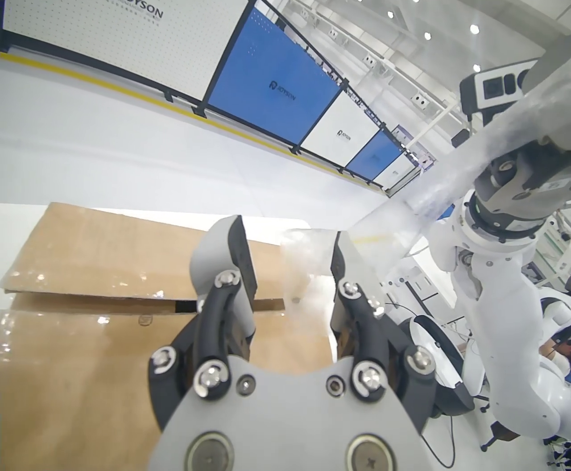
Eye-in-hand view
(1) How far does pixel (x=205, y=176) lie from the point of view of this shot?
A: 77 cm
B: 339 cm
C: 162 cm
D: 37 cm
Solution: C: 162 cm
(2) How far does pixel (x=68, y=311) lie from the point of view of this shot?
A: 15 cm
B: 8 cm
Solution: A: 15 cm
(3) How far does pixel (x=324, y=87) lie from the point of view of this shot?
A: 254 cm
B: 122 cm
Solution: A: 254 cm
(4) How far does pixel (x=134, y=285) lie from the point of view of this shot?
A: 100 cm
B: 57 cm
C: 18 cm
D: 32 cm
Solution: C: 18 cm
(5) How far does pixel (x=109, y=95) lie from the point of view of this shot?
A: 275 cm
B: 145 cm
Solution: B: 145 cm
